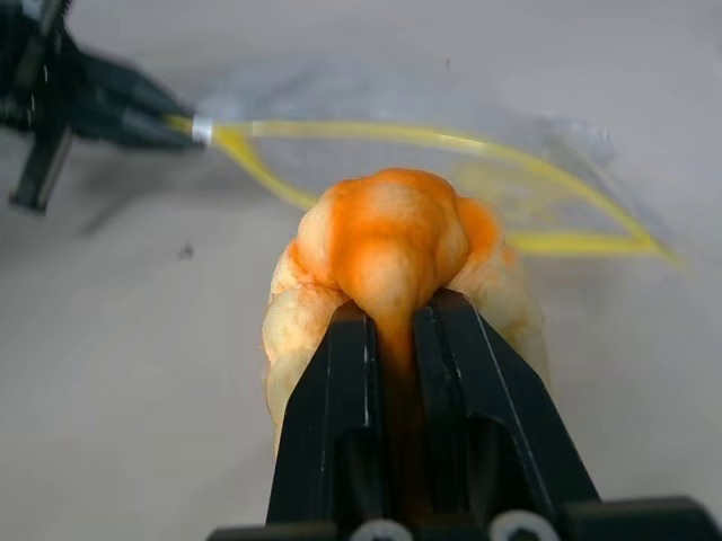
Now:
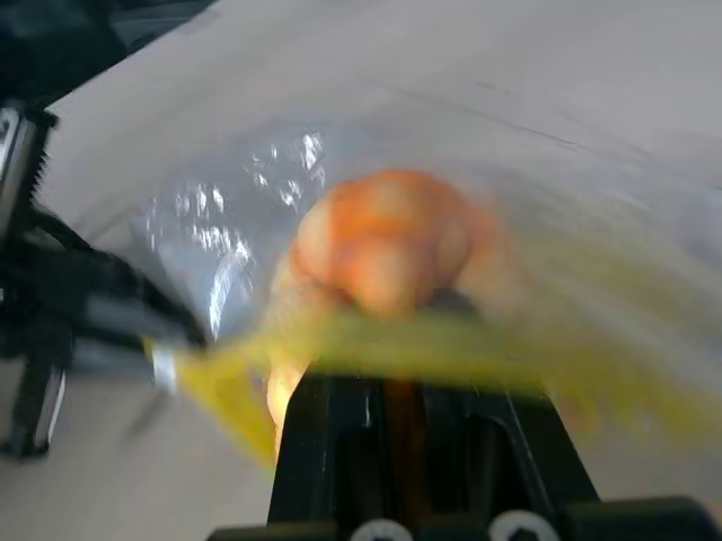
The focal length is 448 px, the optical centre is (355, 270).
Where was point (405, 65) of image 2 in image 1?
[379, 34]
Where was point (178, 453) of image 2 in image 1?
[134, 285]
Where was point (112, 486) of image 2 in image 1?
[69, 301]
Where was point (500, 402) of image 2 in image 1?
on the gripper
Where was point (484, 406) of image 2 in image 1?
on the gripper
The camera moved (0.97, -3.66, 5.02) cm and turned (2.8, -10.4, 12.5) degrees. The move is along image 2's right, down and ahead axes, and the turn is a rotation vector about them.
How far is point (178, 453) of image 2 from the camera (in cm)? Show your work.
Match in image 1: (134, 285)
Lens distortion: small
With the camera's turn undone = (134, 285) rotated by (-2.8, 10.4, -12.5) degrees = (236, 341)
Disparity in y = 341 − 453 = -112 px
Pixels from centre = 341 − 270 = 71 px
Depth = (focal length × move down − pixels from centre × move ahead) ÷ disparity = (448 × (-3.66) − 71 × 5.02) ÷ (-112) = (-1639.68 − 356.42) ÷ (-112) = -1996.1 ÷ (-112) = 17.8 cm
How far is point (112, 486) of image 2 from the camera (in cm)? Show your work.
Match in image 1: (69, 301)
Lens distortion: small
With the camera's turn undone = (69, 301) rotated by (-2.8, 10.4, -12.5) degrees = (185, 367)
Disparity in y = 367 − 486 = -119 px
Pixels from centre = 367 − 270 = 97 px
Depth = (focal length × move down − pixels from centre × move ahead) ÷ disparity = (448 × (-3.66) − 97 × 5.02) ÷ (-119) = (-1639.68 − 486.94) ÷ (-119) = -2126.62 ÷ (-119) = 17.9 cm
